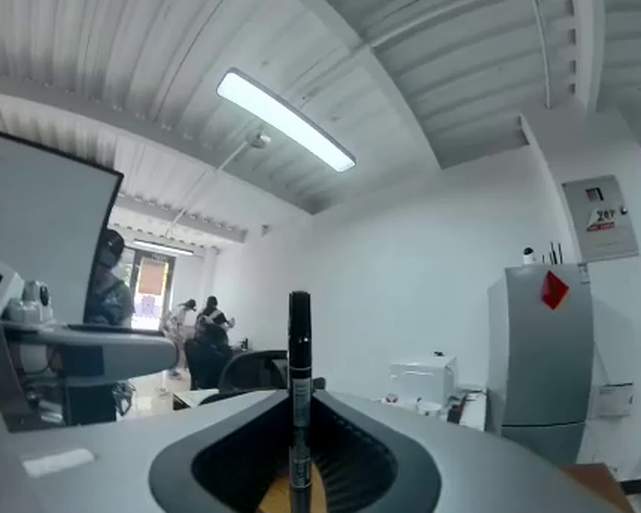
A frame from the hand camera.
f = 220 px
[request] point <139, 202> further from lens than point <330, 312>
(Y/N)
[reply] Y
[request] Who's farther from the camera here, point <410, 230> or point <246, 191>?
[reply] point <246, 191>
[request] Of point <404, 299> and point <122, 221>, which lies nearer to the camera?
[reply] point <404, 299>
